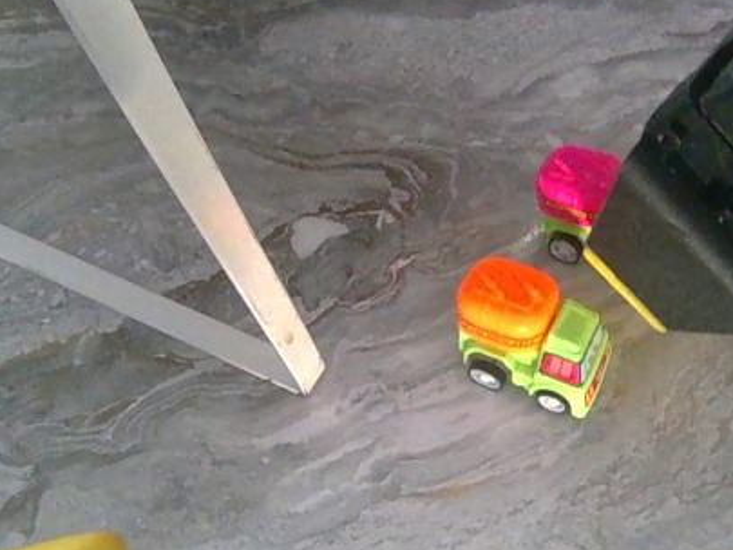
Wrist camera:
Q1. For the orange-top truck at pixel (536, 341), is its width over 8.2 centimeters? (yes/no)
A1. no

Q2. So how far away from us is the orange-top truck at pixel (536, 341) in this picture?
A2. 212 millimeters

